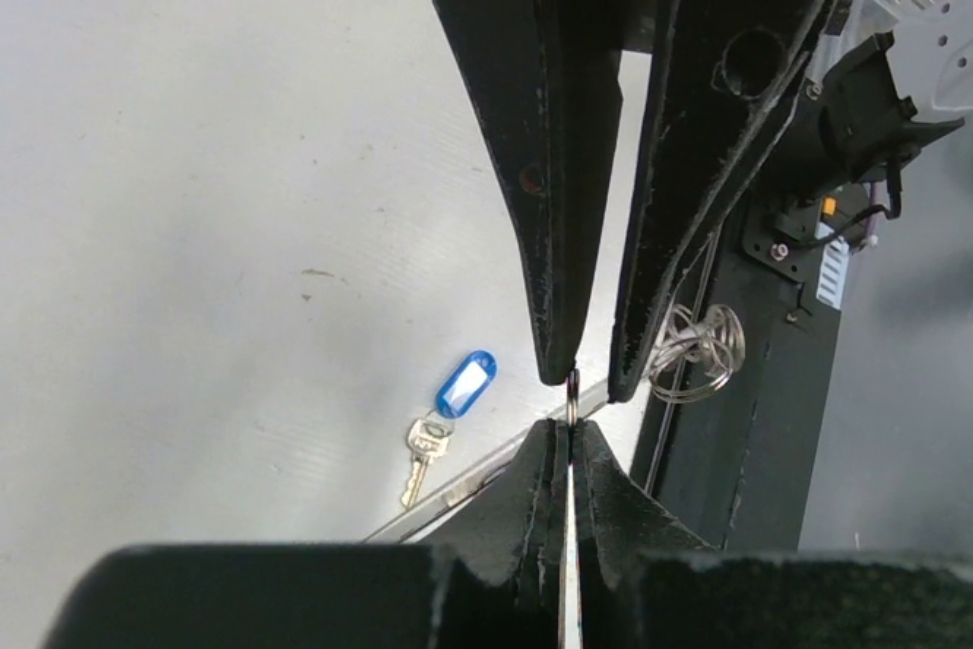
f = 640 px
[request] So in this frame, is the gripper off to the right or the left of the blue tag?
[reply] right
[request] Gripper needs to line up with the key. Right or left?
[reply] left
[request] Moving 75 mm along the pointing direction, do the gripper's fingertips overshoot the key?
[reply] no
